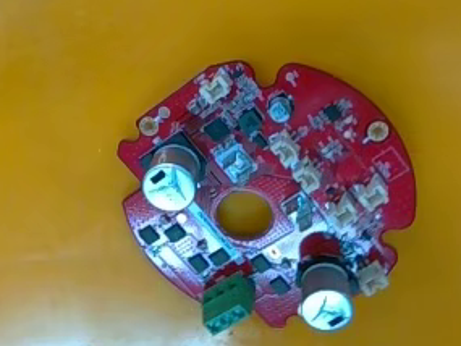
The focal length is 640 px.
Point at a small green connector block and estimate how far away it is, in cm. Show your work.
Position in the image: (227, 303)
Endpoints: (202, 317), (253, 286)
Span in pixels = √((253 − 202)² + (317 − 286)²) = 60 px
Physical span ≈ 2.0 cm
Depth = focal length × physical span / span in pixels = 640 × 2.0 / 60 = 21.3 cm
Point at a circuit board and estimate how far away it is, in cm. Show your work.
Position in the image: (324, 164)
Endpoints: (134, 236), (401, 141)
Span in pixels = √((401 − 134)² + (236 − 141)²) = 283 px
Physical span ≈ 9.0 cm
Depth = focal length × physical span / span in pixels = 640 × 9.0 / 283 = 20.4 cm
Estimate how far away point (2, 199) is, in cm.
21.0
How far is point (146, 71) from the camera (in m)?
0.198
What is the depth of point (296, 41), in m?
0.195
